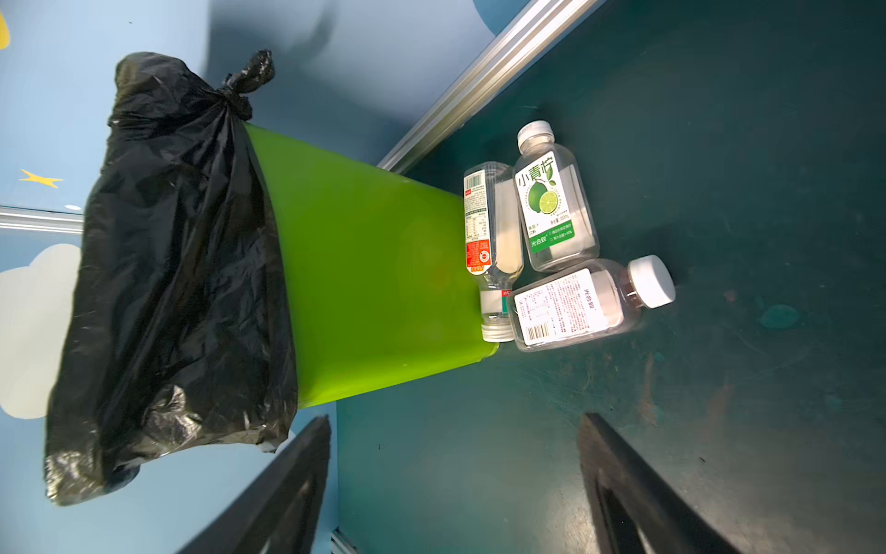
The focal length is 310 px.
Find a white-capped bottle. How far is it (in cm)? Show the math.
Pixel: (555, 212)
Endpoints: (534, 121), (567, 266)
Size in pixels = sqrt((567 - 534)^2 + (266 - 121)^2) = 149 px
Physical size: about 16.1 cm
Depth = focal length * physical size / size in pixels = 310 * 16.1 / 149 = 33.5 cm
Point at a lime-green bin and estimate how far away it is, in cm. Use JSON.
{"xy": [380, 283], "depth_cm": 31.9}
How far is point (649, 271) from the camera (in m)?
0.25
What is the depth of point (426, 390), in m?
0.54
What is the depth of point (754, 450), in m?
0.23
